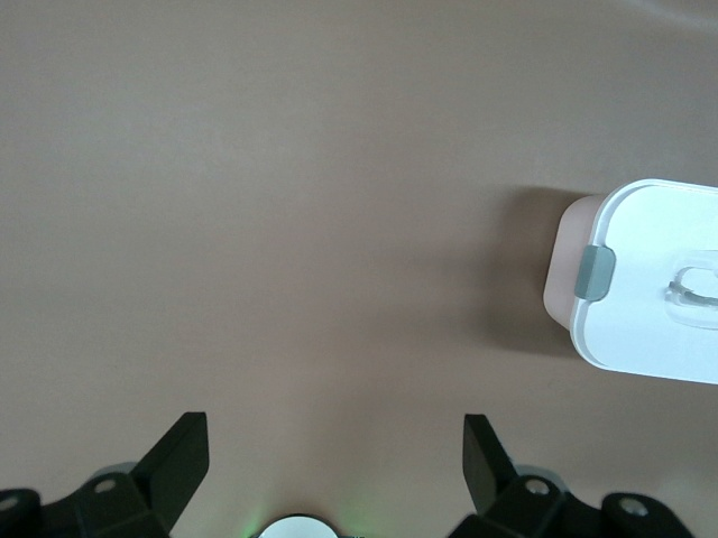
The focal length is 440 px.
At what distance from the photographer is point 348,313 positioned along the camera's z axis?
66.5cm

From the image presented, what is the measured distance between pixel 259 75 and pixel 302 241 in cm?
23.6

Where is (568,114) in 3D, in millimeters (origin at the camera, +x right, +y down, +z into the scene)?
(301, -233, 632)

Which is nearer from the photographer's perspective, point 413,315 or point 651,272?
point 651,272

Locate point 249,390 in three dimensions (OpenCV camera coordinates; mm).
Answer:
(-176, 182, 677)

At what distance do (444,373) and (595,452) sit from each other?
0.307 metres

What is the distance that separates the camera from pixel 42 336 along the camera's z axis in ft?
2.102

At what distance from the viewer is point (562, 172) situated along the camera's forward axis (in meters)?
0.647

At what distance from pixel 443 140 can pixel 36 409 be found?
0.737m

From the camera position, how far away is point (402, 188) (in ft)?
2.087

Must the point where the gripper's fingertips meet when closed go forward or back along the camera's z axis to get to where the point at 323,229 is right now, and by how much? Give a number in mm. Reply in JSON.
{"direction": "forward", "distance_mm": 475}

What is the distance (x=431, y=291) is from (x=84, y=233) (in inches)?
20.20

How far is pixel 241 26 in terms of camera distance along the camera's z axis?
1.915ft

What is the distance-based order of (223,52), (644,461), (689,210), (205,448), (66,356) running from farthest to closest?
1. (644,461)
2. (66,356)
3. (223,52)
4. (689,210)
5. (205,448)

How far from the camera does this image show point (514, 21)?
0.604 m

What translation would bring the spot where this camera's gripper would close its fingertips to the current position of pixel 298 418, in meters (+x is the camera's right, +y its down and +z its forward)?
(-0.091, 0.168, 0.527)

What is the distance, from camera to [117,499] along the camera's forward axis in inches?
3.94

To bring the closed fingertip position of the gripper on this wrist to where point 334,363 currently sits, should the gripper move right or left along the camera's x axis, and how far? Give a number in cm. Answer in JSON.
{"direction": "left", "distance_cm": 3.3}

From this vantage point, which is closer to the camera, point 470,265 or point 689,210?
point 689,210

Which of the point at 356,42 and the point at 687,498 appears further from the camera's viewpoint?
the point at 687,498

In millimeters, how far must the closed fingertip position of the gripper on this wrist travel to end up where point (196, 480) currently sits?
50

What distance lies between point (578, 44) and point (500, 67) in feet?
0.383

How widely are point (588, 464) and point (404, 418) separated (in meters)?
0.336

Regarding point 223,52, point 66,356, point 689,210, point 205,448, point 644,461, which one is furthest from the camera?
point 644,461

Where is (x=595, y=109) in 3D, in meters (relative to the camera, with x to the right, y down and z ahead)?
(0.341, -0.242, 0.633)

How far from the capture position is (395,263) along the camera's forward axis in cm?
65.6

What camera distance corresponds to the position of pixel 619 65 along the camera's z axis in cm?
62.4
